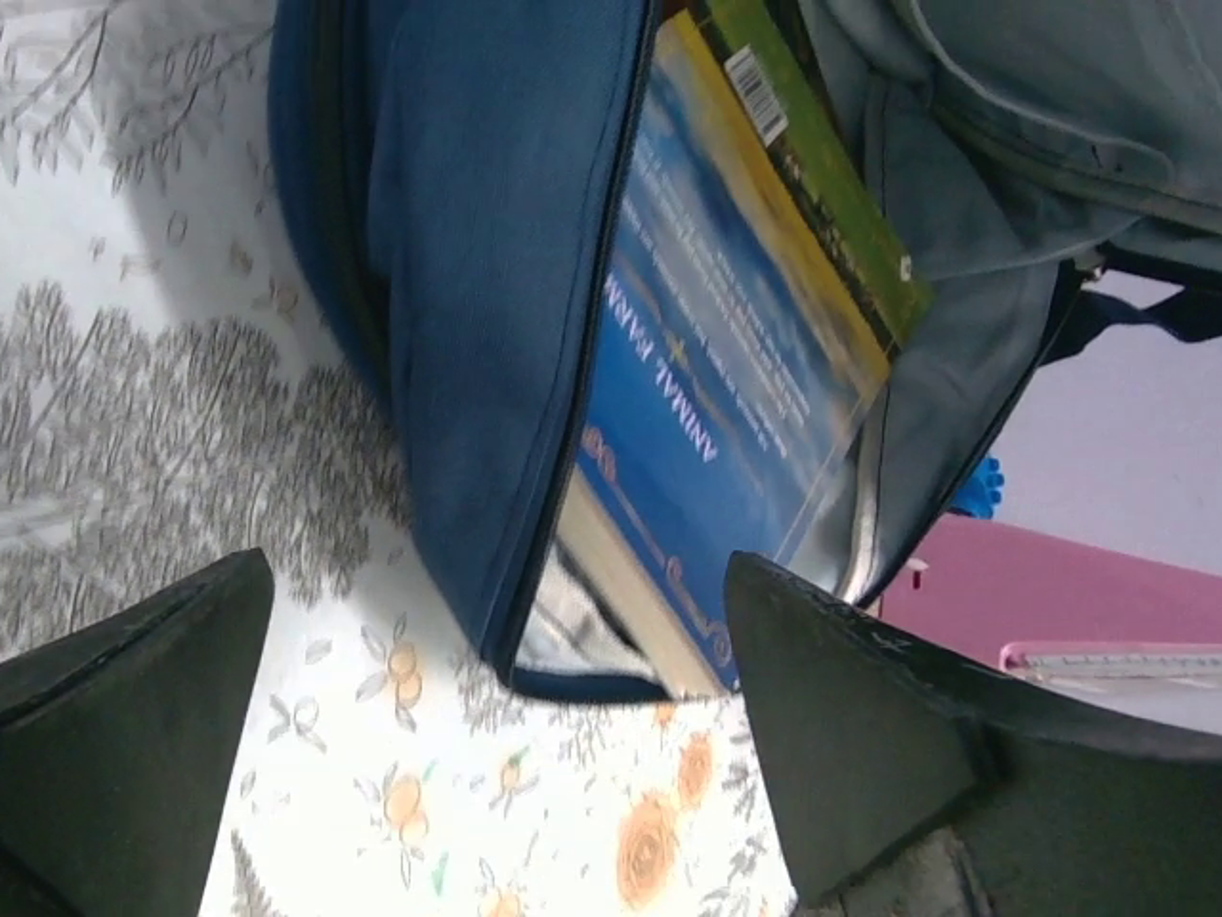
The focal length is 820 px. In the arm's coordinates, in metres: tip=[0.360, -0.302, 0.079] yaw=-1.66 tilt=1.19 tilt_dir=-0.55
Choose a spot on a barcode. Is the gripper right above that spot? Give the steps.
Barcode: at (743, 67)
Going straight down, the gripper lands at: (281, 567)
Offset right in the picture ~ 0.137 m
Offset up in the picture ~ 0.167 m
Picture right, in the arm's axes = (cos(yaw), sin(yaw)) = (cos(-1.66), sin(-1.66)) = (-0.089, -0.996)
Picture up, in the arm's axes = (-sin(yaw), cos(yaw)) = (0.996, -0.089)
Move = offset right * picture right + offset up * picture up = 0.137 * (-0.089, -0.996) + 0.167 * (0.996, -0.089) = (0.154, -0.151) m
Goal = tip + move = (0.360, -0.302) + (0.154, -0.151) = (0.514, -0.453) m
Distance to move = sqrt(0.154**2 + (-0.151)**2) = 0.216 m
Lined up (within 0.02 m)? 0.216 >= 0.02, so no
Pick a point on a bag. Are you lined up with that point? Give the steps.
Bag: at (1074, 138)
Going straight down, the gripper lands at: (281, 567)
Offset right in the picture ~ 0.241 m
Offset up in the picture ~ 0.156 m
Picture right, in the arm's axes = (cos(yaw), sin(yaw)) = (cos(-1.66), sin(-1.66)) = (-0.089, -0.996)
Picture up, in the arm's axes = (-sin(yaw), cos(yaw)) = (0.996, -0.089)
Move = offset right * picture right + offset up * picture up = 0.241 * (-0.089, -0.996) + 0.156 * (0.996, -0.089) = (0.134, -0.254) m
Goal = tip + move = (0.360, -0.302) + (0.134, -0.254) = (0.494, -0.556) m
Distance to move = sqrt(0.134**2 + (-0.254)**2) = 0.287 m
Lined up (within 0.02 m)? 0.287 >= 0.02, so no
